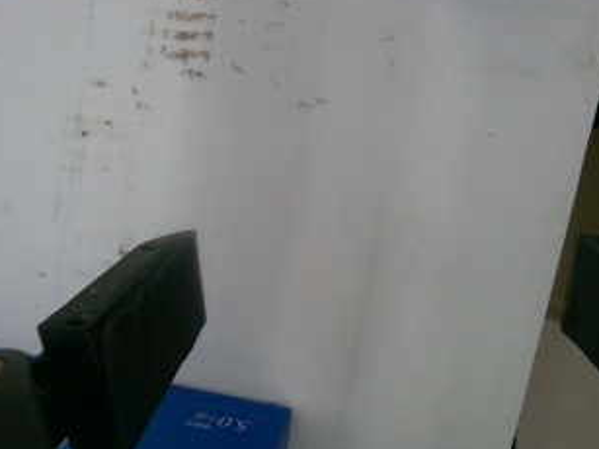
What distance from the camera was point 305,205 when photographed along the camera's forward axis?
251 mm

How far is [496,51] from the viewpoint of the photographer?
22.5 cm

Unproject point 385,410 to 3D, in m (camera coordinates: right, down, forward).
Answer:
(0.053, 0.115, 0.256)

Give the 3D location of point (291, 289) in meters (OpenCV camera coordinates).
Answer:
(-0.004, 0.039, 0.258)

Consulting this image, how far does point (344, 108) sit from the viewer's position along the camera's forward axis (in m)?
0.242

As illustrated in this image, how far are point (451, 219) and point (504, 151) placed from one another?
0.048m

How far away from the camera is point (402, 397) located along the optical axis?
25.3 centimetres

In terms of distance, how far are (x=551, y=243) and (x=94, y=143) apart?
27.7 centimetres

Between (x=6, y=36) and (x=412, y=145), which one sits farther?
(x=6, y=36)

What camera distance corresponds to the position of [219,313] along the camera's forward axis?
0.266 meters

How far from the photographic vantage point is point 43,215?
0.914 ft

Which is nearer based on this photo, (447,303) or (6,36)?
(447,303)

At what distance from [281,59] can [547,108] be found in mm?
153

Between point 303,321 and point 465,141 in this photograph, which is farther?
point 303,321

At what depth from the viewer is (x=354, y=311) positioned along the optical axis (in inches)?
9.95

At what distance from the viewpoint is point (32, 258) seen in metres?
0.283

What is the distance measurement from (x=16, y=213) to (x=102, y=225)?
5.7 cm

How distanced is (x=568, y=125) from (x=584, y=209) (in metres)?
0.125

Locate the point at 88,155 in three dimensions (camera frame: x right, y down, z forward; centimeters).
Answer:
(-12.7, -4.2, 27.0)

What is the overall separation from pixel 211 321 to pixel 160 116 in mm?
128

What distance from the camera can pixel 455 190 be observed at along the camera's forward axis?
23.6 centimetres
